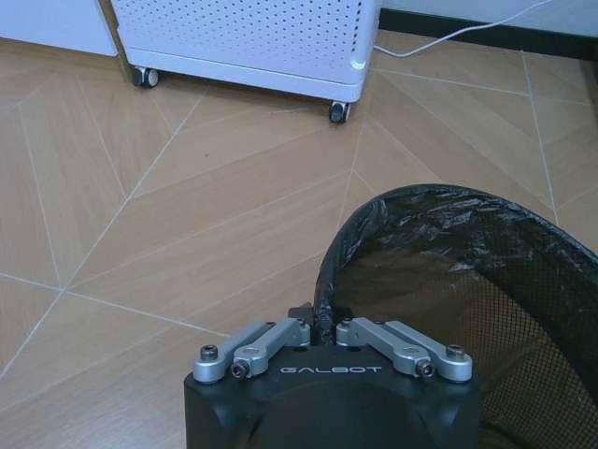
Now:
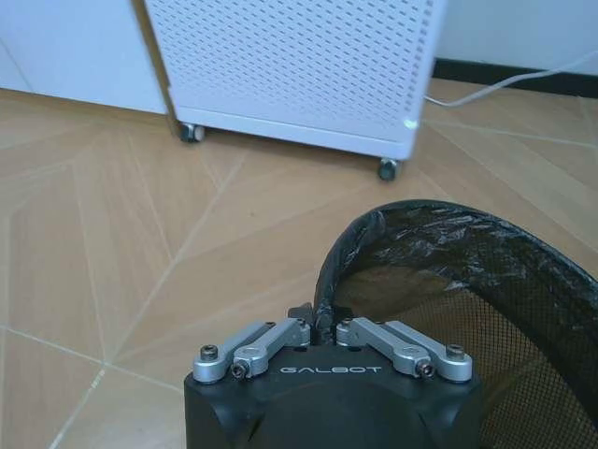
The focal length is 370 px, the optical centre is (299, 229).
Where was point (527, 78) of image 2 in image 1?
[471, 29]
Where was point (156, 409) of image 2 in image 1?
[112, 326]
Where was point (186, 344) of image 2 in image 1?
[141, 271]
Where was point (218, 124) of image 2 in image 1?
[170, 67]
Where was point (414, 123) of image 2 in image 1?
[361, 65]
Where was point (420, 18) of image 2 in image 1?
out of view
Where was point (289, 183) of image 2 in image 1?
[243, 126]
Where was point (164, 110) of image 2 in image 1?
[115, 52]
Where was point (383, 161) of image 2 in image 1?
[333, 104]
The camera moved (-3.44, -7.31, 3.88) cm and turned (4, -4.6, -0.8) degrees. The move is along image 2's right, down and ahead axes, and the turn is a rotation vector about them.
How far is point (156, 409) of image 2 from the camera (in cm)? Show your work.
Match in image 1: (112, 326)
Lens distortion: small
Without the rotation = (112, 326) rotated by (-4, 4.6, 0.8) degrees = (143, 348)
Parallax in y = 348 - 409 = -61 px
Pixels from centre = 348 - 229 = 119 px
Depth = (focal length * move down - pixels from centre * move ahead) / parallax = (370 * (-7.31) - 119 * 3.88) / (-61) = (-2704.7 - 461.72) / (-61) = -3166.42 / (-61) = 51.9 cm
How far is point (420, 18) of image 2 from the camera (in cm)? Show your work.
Match in image 1: out of view, so can't triangulate
Depth by eye ~ 56.5 cm
